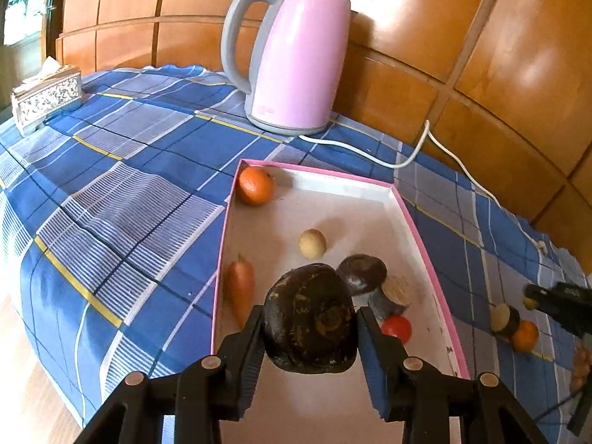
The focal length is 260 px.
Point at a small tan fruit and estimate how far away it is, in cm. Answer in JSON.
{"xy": [312, 243], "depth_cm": 22.9}
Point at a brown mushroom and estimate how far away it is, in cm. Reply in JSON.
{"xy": [366, 277], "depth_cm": 20.4}
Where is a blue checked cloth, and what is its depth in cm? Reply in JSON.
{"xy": [120, 184], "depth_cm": 24.4}
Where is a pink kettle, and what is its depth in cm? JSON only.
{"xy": [296, 60], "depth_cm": 30.5}
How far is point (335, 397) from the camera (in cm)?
16.6
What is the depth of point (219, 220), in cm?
24.7
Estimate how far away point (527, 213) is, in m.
0.503
